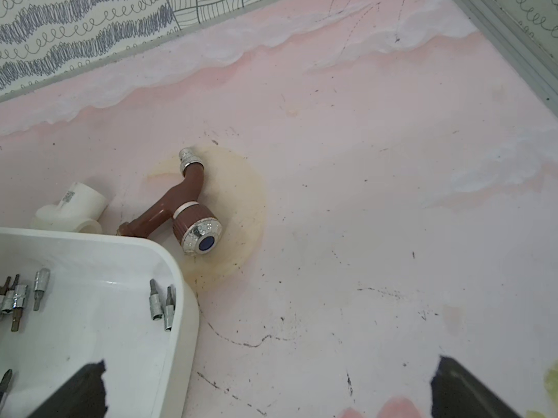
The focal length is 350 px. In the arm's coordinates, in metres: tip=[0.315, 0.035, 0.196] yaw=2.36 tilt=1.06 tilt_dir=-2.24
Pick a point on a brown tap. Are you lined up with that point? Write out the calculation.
Brown tap: at (198, 228)
Spot straight below the gripper: (318, 409)
Gap right in the picture ≈ -0.088 m
Gap up in the picture ≈ 0.120 m
Picture right, in the arm's axes = (cos(yaw), sin(yaw)) = (cos(2.36), sin(2.36)) = (-0.710, 0.704)
Picture up, in the arm's axes = (-sin(yaw), cos(yaw)) = (-0.704, -0.710)
Move = gap right × picture right + gap up × picture up = -0.088 × (-0.710, 0.704) + 0.120 × (-0.704, -0.710) = (-0.022, -0.147) m
New position = tip + move = (0.315, 0.035) + (-0.022, -0.147) = (0.293, -0.112) m
Distance to move = √((-0.022)² + (-0.147)²) = 0.149 m
Lined up (within 0.02 m)? 0.149 ≥ 0.02, so no
